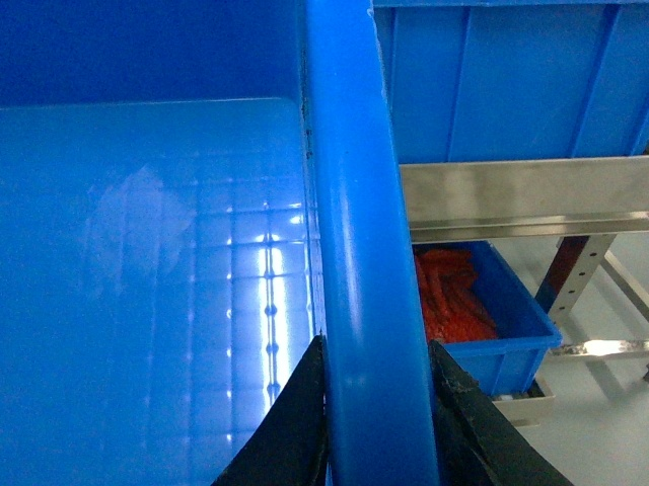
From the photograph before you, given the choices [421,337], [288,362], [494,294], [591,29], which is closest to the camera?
[421,337]

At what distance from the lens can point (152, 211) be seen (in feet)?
0.812

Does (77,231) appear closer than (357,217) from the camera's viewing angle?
No

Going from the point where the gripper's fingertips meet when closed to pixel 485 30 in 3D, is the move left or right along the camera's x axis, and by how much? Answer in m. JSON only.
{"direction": "right", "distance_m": 0.127}

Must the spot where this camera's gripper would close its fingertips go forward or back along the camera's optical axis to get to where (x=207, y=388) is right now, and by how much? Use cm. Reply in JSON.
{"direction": "forward", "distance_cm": 11.4}

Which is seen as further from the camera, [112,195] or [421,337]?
[112,195]

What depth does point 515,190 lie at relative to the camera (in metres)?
0.458

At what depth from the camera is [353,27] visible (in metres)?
0.092

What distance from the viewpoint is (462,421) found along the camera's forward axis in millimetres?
71

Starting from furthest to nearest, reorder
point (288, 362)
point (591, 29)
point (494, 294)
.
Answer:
point (494, 294), point (591, 29), point (288, 362)

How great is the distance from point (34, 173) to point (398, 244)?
0.272 meters

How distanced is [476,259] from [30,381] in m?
1.045

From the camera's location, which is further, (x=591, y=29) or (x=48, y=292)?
(x=591, y=29)

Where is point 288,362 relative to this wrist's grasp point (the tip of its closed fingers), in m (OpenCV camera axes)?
(-0.033, 0.037, 0.118)

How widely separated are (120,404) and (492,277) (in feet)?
3.077

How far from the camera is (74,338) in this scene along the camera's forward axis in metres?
0.220

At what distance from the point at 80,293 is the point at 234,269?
0.283 ft

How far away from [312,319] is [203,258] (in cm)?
7.4

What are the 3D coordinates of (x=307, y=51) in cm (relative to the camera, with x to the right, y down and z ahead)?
(-0.6, -4.5, 9.0)

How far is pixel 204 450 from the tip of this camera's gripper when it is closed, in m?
0.146

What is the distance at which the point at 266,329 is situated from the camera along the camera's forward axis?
0.743ft

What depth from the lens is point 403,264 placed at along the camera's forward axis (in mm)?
75

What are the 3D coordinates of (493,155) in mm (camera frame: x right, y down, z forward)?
(179, -108, 455)

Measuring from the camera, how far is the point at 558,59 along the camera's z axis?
0.388 meters

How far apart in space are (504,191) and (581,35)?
16.0cm

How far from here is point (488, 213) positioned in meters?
0.465

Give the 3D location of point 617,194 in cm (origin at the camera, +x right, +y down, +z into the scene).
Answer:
(32.9, -6.6, 47.2)
